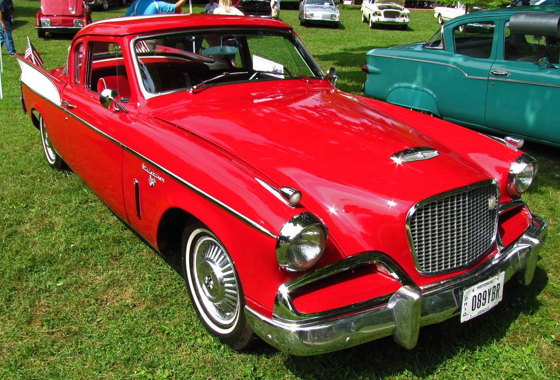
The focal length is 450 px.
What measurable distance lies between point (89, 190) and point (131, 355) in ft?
7.97

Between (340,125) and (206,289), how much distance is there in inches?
50.7

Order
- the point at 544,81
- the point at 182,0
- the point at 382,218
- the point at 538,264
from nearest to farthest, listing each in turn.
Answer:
the point at 382,218, the point at 538,264, the point at 544,81, the point at 182,0

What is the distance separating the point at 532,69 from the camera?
5055 mm

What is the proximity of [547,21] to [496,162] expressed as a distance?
9.26ft

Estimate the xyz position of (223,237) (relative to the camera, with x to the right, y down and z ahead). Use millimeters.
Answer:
(-275, 235, 2230)

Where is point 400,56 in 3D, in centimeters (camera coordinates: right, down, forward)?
(161, -179, 609)

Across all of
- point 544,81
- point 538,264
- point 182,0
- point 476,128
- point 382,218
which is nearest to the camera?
point 382,218

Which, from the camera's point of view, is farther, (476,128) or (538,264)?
(476,128)

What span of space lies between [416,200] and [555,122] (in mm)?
3629

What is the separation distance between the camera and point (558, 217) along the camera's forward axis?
158 inches

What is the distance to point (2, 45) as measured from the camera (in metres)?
12.3

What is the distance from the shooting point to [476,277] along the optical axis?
2309 mm

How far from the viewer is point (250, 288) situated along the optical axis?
2.13m

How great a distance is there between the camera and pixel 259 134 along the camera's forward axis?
264 centimetres

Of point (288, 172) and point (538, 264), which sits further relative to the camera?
point (538, 264)

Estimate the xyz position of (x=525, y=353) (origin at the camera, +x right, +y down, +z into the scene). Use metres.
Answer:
(1.36, 0.91, 2.52)

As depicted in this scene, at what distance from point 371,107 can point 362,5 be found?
20.0m

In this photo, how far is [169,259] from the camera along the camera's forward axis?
343 cm

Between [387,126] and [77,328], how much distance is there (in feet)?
7.51

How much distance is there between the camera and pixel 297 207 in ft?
6.85

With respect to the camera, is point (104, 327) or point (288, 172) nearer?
point (288, 172)

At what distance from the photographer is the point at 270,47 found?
12.1 feet
